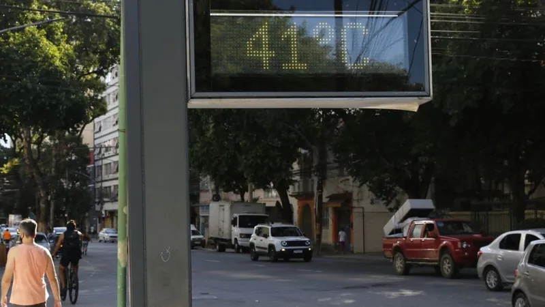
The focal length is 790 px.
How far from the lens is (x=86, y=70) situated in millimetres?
43906

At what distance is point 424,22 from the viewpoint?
12.5 feet

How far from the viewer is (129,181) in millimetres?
3602

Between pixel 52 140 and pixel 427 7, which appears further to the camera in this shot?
pixel 52 140

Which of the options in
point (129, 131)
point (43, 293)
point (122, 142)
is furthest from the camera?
point (43, 293)

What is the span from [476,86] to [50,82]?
1622 cm

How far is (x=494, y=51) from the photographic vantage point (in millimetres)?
23359

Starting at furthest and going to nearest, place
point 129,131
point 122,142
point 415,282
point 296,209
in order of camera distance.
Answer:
point 296,209 > point 415,282 > point 122,142 > point 129,131

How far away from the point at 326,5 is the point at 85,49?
3973 cm

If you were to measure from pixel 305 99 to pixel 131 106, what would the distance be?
2.68 ft

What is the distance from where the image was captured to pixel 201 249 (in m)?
57.1

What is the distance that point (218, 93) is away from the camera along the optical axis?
373cm

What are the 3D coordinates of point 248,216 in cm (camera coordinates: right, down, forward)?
(-146, 380, 4778)

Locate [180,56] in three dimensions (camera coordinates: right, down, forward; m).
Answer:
(-0.43, -0.45, 3.68)

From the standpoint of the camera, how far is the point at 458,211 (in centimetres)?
3988

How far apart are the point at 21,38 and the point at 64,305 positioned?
16239 mm

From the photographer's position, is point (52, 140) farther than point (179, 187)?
Yes

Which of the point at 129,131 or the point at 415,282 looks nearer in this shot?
the point at 129,131

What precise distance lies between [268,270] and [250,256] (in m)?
11.5

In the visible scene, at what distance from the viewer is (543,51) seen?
938 inches

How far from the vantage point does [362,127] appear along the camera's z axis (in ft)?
112

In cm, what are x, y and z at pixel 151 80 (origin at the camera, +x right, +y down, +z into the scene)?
(-56, -33, 365)

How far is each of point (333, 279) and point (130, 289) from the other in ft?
65.5
